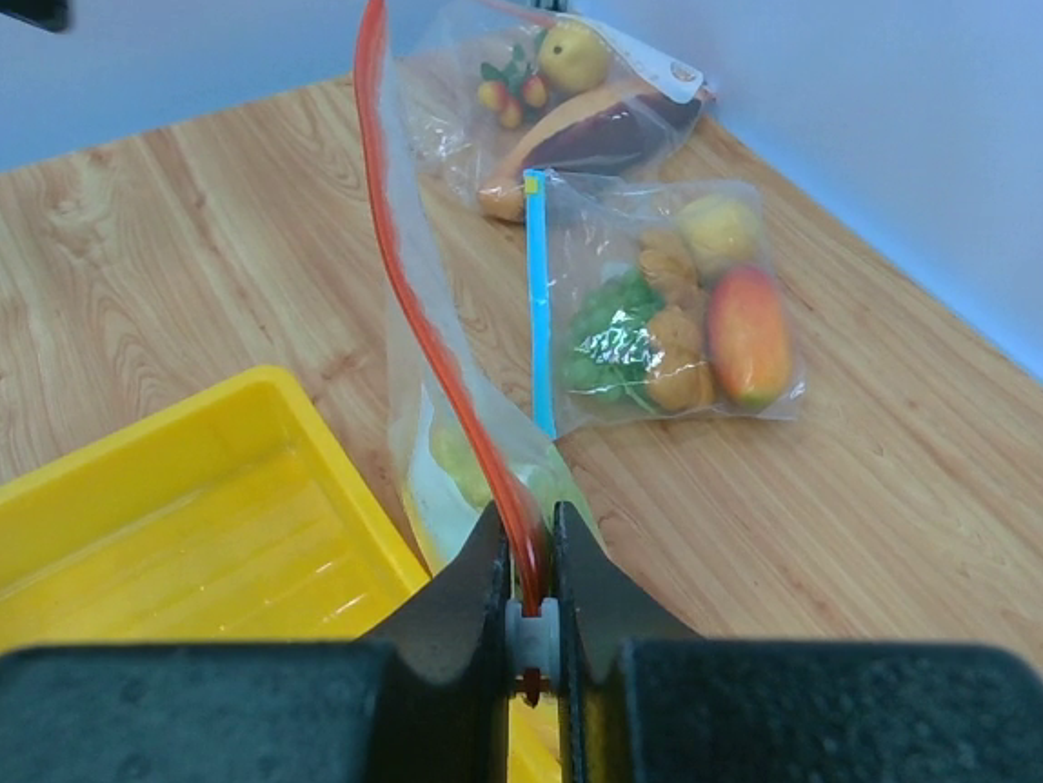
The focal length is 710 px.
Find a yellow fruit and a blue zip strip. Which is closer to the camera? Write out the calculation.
Yellow fruit: at (575, 53), depth ≈ 59.4 cm
Blue zip strip: at (535, 178), depth ≈ 52.2 cm
Compare the depths: 52.2 < 59.4
Closer to the camera: blue zip strip
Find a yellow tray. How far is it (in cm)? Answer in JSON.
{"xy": [218, 520], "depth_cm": 40.6}
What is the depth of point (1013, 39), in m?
0.445
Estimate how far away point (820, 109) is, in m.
0.583
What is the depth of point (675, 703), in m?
0.035
